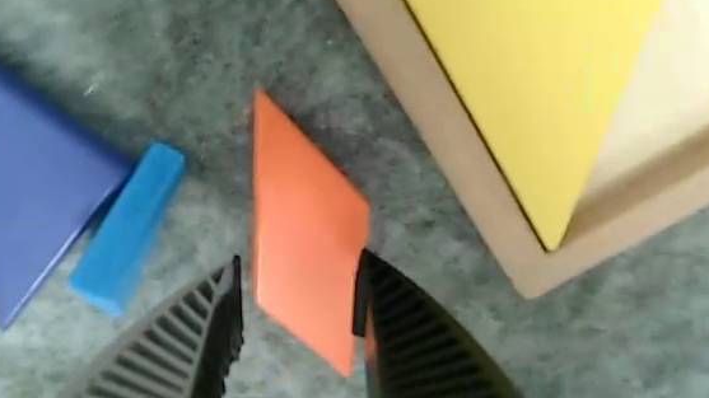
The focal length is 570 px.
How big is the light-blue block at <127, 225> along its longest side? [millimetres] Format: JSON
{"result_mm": 36}

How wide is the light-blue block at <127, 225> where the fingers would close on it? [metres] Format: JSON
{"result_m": 0.012}

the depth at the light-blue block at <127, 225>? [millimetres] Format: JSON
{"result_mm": 119}

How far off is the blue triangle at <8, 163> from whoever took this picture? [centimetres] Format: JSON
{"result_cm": 11.7}

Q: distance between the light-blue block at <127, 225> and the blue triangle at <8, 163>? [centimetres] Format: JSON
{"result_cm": 2.7}

